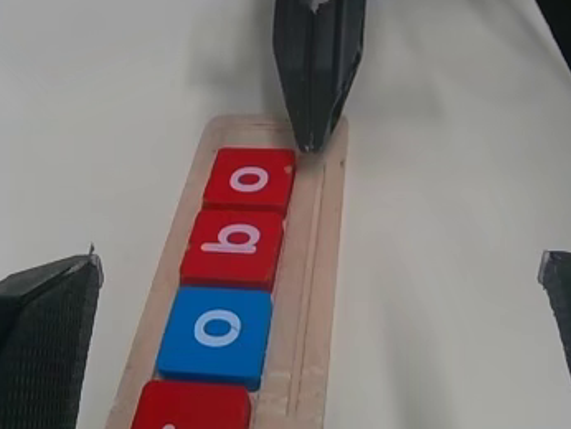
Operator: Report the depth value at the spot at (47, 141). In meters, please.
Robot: 0.283
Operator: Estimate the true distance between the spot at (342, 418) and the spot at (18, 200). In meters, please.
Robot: 0.157
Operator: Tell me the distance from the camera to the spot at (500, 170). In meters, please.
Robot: 0.246
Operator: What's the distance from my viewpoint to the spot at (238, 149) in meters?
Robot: 0.255
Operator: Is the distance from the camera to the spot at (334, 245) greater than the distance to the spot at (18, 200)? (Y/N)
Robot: N
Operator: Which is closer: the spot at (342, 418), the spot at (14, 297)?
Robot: spot at (14, 297)
